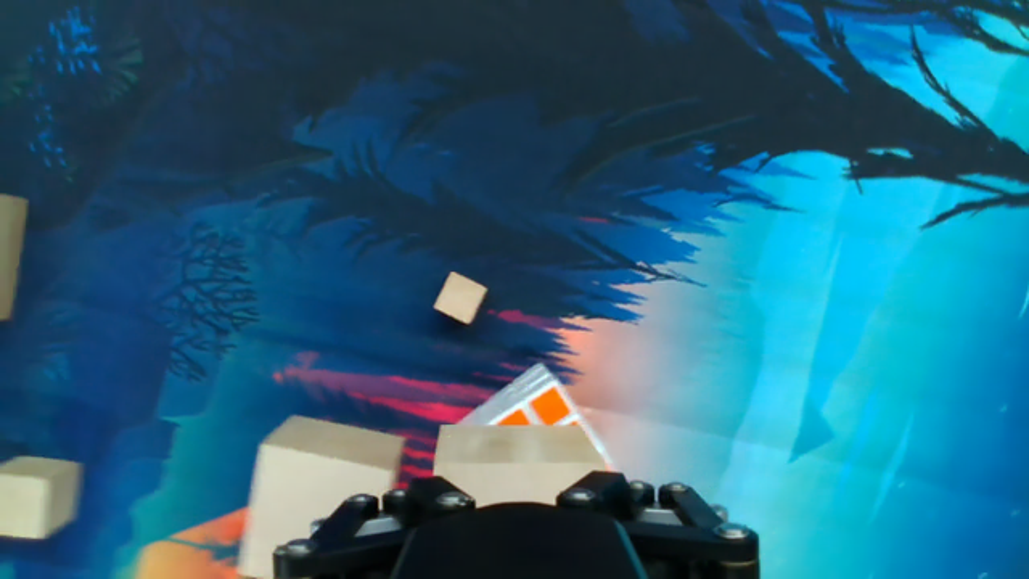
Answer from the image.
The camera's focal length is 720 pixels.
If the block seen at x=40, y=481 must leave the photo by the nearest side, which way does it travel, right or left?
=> left
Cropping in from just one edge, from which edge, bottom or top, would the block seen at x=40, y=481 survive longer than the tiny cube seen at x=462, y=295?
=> top
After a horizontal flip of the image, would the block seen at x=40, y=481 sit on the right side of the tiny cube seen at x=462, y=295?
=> yes
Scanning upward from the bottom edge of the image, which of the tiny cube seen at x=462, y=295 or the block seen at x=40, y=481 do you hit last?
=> the tiny cube
